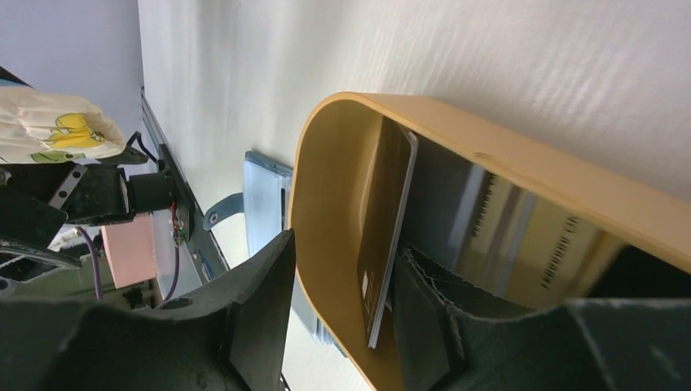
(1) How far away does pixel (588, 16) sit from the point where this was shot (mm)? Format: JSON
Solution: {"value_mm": 98}
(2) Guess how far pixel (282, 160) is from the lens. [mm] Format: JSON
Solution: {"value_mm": 264}
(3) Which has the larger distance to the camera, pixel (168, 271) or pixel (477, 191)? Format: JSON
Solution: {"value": "pixel (168, 271)"}
